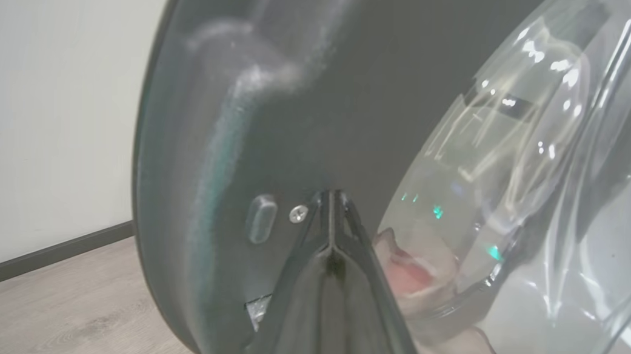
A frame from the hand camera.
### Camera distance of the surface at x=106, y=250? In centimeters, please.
Looks like 78.9 centimeters.

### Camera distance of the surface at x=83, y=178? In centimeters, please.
Looks like 71.6 centimeters.

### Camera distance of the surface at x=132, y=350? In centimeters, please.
Looks like 58.5 centimeters.

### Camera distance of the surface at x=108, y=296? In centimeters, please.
Looks like 68.3 centimeters.

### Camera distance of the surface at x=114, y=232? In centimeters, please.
Looks like 82.1 centimeters.

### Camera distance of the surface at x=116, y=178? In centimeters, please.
Looks like 76.4 centimeters.

